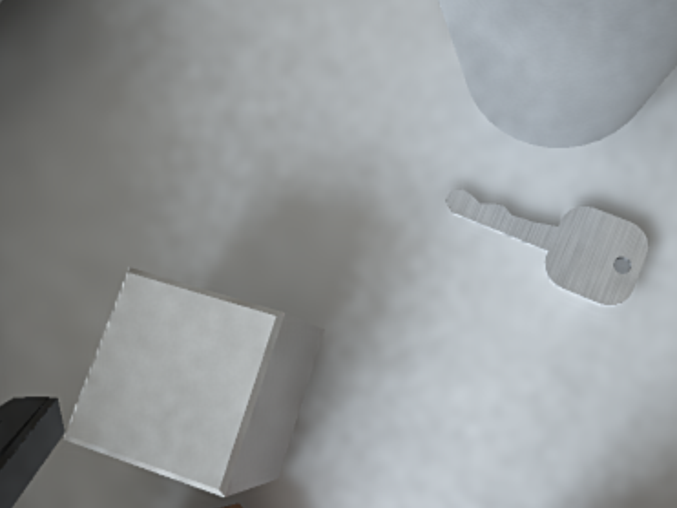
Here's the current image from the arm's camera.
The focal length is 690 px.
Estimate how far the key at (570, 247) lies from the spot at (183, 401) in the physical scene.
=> 3.5 in
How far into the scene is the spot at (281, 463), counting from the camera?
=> 6.4 in
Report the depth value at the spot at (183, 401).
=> 5.3 in
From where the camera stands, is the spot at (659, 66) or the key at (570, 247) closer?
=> the spot at (659, 66)
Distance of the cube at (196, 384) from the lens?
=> 5.3 in
